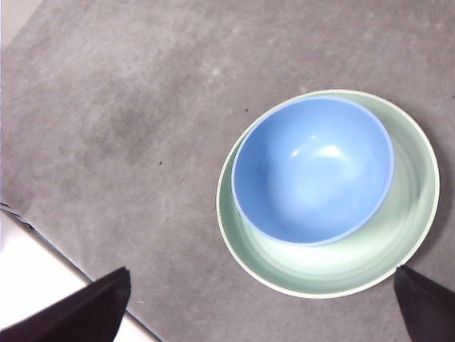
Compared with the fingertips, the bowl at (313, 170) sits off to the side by 1.9 inches right.
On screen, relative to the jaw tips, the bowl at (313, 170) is higher.
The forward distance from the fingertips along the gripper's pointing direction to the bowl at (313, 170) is 9.1 inches.
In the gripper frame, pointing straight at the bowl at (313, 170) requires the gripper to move down.
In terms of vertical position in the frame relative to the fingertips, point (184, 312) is further down.
